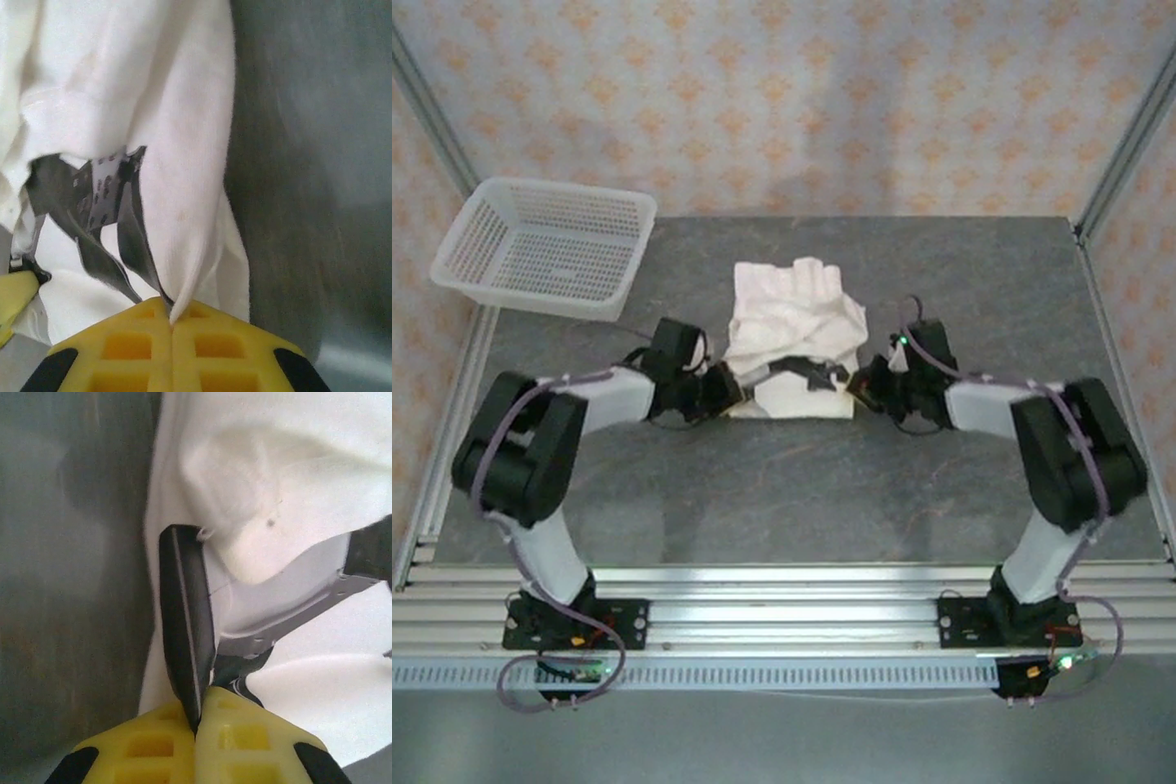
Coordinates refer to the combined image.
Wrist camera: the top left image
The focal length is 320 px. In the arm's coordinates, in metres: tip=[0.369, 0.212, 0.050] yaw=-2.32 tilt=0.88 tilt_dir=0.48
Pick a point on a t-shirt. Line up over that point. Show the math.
T-shirt: pixel (156, 90)
Where the gripper would land: (224, 289)
Error right in the picture ≈ -0.024 m
Error up in the picture ≈ 0.065 m
Picture right, in the arm's axes = (cos(yaw), sin(yaw)) = (cos(-2.32), sin(-2.32)) = (-0.681, -0.732)
Picture up, in the arm's axes = (-sin(yaw), cos(yaw)) = (0.732, -0.681)
Move = error right × picture right + error up × picture up = -0.024 × (-0.681, -0.732) + 0.065 × (0.732, -0.681) = (0.064, -0.027) m
New position = tip + move = (0.369, 0.212) + (0.064, -0.027) = (0.433, 0.185) m
Length of the move = √(0.064² + (-0.027)²) = 0.069 m
Lined up to begin with (within 0.02 m)? 0.069 ≥ 0.02, so no
